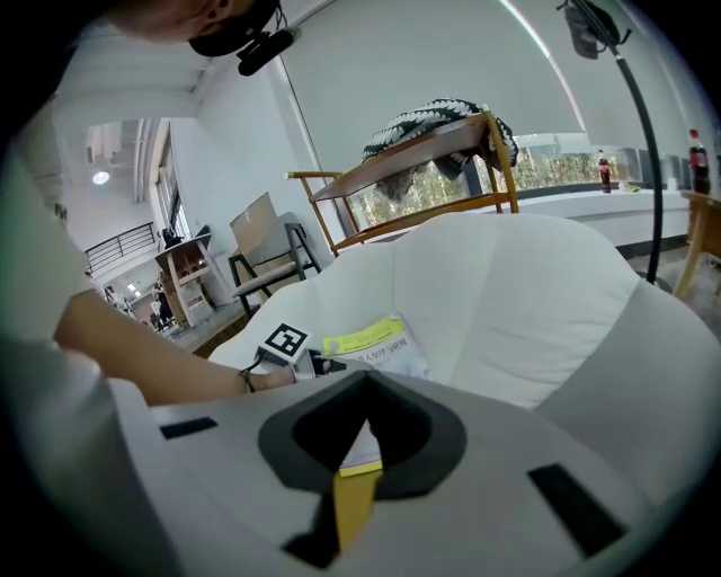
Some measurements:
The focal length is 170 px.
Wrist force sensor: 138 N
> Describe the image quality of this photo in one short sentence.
The photo has strong fisheye distortion with dark corners and looks slightly soft.
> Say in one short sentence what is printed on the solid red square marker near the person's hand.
The square marker is not solid red; it has a black-and-white pattern.
> Estimate the distance between the camera and the wooden rack at 451,152. Answer in centimeters.
That's 54.0 centimeters.
> For this image, determine the depth of the book at 377,345. Answer in centimeters.
34.5 centimeters.
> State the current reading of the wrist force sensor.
138 N
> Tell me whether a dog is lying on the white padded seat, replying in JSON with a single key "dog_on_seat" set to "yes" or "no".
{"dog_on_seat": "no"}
